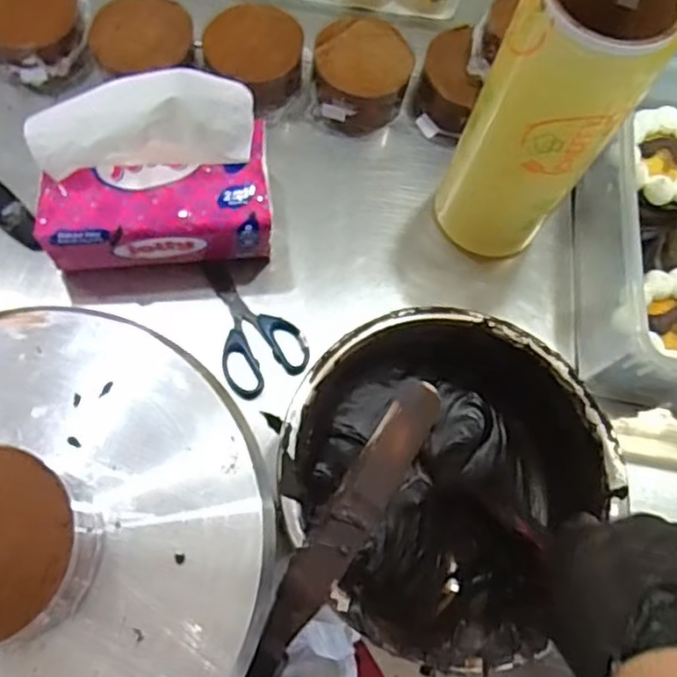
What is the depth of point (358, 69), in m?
0.641
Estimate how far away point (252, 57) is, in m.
0.644
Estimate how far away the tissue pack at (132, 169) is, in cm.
55.4
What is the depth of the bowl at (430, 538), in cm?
50.5
